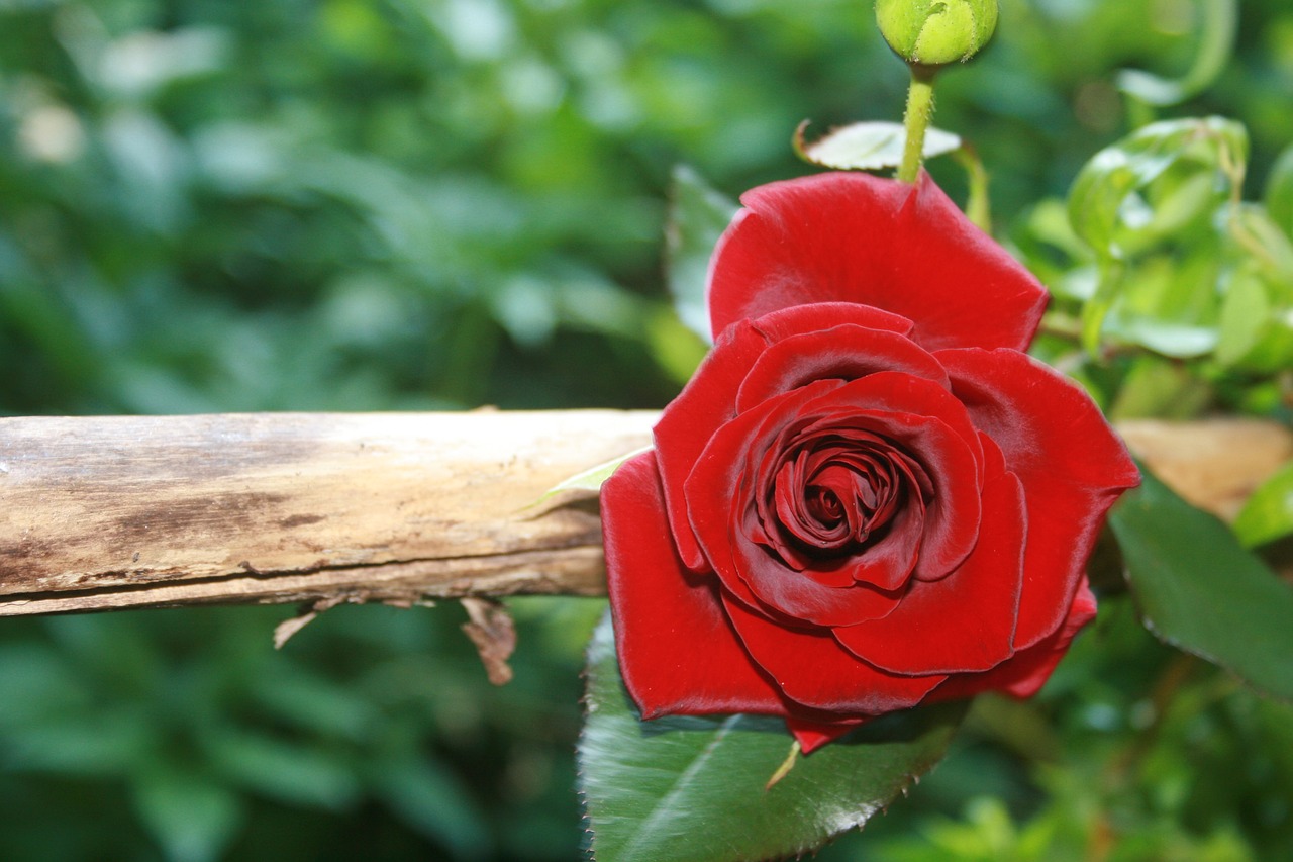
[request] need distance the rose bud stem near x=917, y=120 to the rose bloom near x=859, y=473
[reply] Around 65 millimetres.
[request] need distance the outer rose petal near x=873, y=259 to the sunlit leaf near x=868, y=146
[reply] Around 38 millimetres.
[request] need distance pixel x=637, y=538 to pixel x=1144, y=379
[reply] Around 166 millimetres.
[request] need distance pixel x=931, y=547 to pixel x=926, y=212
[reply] Around 57 millimetres.
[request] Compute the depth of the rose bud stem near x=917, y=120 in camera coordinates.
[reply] About 265 millimetres.
